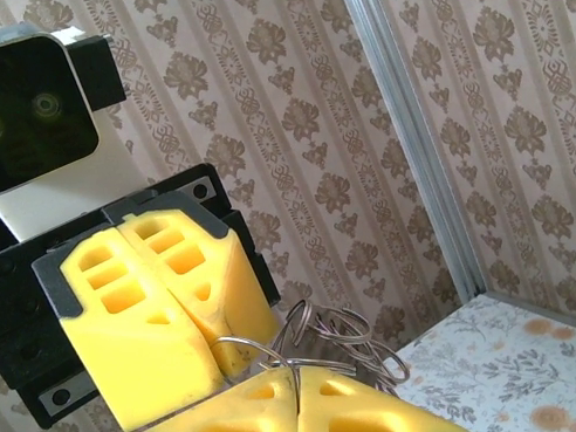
Query: Need to know if point (381, 252) is further from the camera than point (562, 254). Yes or no?
Result: Yes
Query: What is the distance between the camera and point (118, 302) (cm)?
Result: 11.7
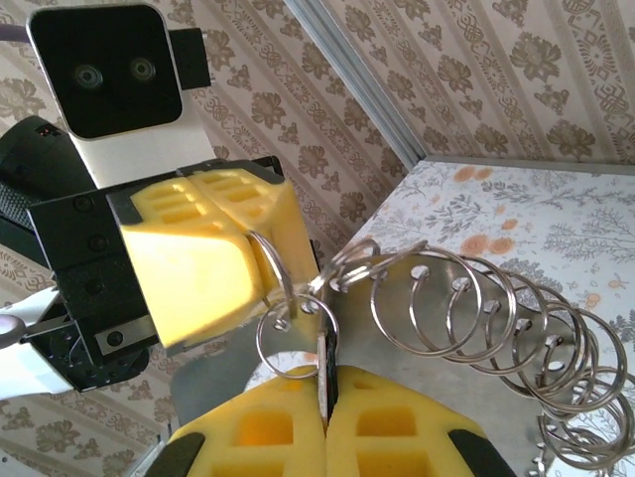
Query: Need to know if point (232, 65) is further from the camera than point (331, 348). Yes or no?
Result: Yes
Query: What is the distance between the camera and point (32, 315) (cm)?
Result: 26.4
